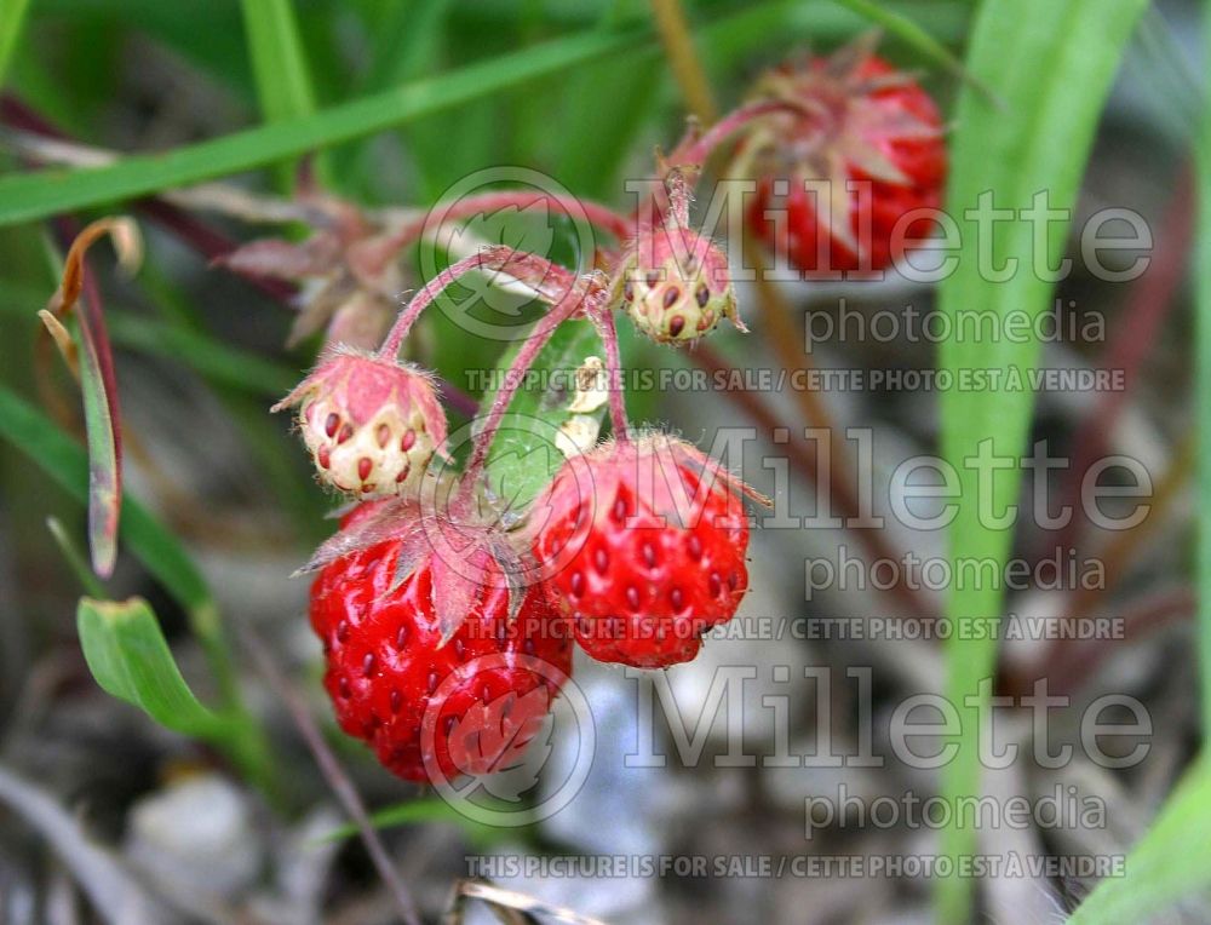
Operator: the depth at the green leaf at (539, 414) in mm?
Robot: 106 millimetres
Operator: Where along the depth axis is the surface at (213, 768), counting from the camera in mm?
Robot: 147 millimetres
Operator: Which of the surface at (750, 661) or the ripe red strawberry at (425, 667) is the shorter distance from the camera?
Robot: the ripe red strawberry at (425, 667)
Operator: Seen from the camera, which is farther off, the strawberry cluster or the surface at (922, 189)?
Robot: the surface at (922, 189)
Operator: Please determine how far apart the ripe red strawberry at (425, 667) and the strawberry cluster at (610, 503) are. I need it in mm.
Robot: 14 millimetres
